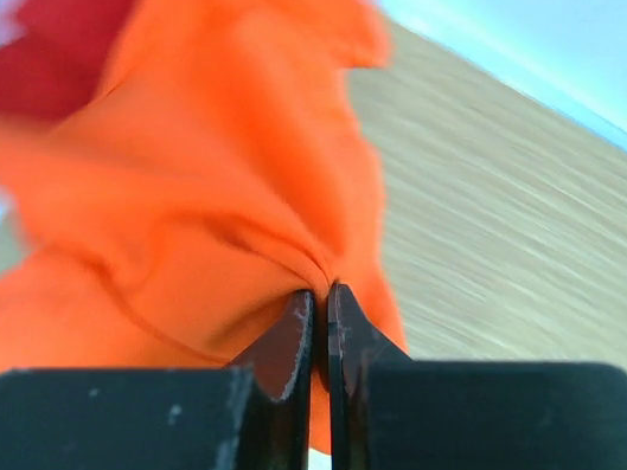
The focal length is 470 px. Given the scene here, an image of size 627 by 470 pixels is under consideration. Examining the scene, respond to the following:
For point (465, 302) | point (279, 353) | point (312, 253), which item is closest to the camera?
point (279, 353)

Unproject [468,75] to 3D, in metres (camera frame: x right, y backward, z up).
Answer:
(0.174, -0.511, 0.179)

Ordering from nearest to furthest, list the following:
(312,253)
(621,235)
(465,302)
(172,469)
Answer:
(172,469) < (312,253) < (465,302) < (621,235)

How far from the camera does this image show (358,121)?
47.4 cm

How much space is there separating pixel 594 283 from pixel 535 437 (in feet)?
1.864

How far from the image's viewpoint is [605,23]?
17.00 inches

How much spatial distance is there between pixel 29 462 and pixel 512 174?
21.17 inches

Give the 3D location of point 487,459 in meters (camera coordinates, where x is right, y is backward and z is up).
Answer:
(0.011, -0.030, -0.015)

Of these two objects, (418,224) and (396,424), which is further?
(418,224)

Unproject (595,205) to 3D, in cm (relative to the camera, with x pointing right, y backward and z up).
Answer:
(32.8, -52.3, 3.5)

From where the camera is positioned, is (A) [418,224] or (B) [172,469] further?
(A) [418,224]

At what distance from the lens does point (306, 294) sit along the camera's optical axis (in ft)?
0.423

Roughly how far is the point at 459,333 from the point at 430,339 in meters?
0.032

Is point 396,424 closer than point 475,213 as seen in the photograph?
Yes

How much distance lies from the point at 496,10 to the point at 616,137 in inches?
8.85

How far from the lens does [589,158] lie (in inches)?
20.88

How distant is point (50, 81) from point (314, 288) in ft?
0.934

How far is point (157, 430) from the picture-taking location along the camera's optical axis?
31mm

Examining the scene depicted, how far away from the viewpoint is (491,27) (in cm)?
50.0

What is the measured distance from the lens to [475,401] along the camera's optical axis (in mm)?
32

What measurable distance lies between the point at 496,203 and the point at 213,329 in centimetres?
41.3

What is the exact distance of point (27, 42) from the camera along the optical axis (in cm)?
32.6

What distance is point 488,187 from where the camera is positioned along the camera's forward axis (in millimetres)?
497
